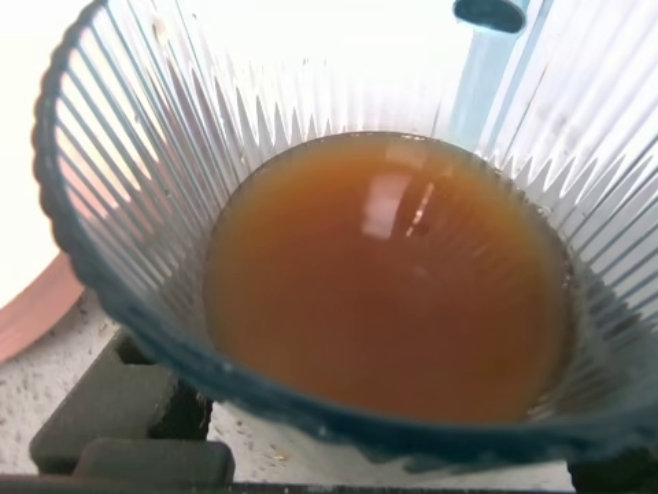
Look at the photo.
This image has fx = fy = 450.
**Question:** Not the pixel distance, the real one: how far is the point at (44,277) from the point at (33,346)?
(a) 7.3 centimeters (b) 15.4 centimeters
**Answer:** a

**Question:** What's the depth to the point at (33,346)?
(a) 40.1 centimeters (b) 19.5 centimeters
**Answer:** b

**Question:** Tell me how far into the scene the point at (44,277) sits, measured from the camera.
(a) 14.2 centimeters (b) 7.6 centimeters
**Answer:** a

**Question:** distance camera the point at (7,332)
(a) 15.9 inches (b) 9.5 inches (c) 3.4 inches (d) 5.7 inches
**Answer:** d

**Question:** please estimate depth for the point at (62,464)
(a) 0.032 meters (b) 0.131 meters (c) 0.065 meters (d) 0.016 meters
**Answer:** c

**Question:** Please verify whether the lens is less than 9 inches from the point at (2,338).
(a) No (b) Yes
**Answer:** b

